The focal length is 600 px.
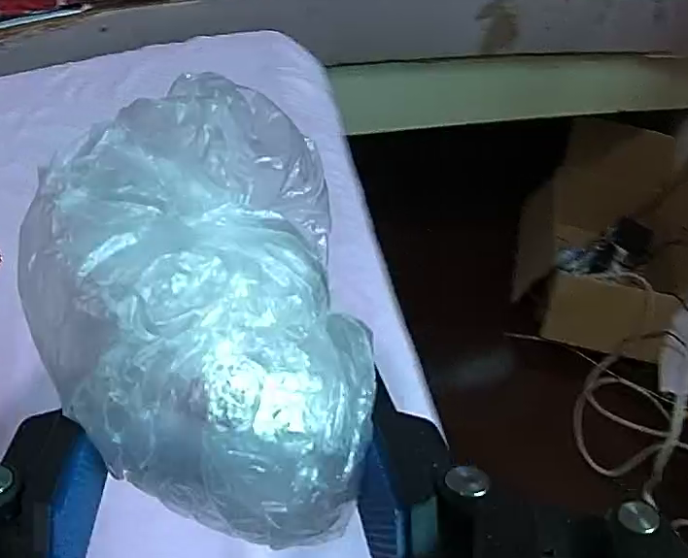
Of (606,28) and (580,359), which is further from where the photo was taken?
(580,359)

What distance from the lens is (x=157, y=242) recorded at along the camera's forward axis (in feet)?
0.302

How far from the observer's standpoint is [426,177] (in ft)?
3.664

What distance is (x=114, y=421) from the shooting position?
8.7 cm

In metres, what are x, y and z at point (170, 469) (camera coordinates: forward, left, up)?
(0.085, 0.025, -0.030)

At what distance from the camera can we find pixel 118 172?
0.100 metres

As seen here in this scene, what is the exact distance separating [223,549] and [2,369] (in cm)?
14.8

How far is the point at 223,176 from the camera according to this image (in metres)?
0.101

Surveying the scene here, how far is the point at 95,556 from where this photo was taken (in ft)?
0.661

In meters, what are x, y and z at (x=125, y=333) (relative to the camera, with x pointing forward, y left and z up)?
(0.086, 0.033, -0.009)

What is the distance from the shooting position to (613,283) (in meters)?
0.770

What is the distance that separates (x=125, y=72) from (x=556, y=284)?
0.607 m

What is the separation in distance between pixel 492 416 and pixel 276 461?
0.725 meters

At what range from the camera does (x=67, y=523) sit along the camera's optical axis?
0.247 ft

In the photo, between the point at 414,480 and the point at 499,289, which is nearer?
the point at 414,480

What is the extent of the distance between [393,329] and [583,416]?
0.585 metres

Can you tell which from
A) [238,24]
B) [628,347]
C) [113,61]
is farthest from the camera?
[628,347]

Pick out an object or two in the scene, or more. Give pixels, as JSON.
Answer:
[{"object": "wadded clear plastic bag", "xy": [199, 310]}]
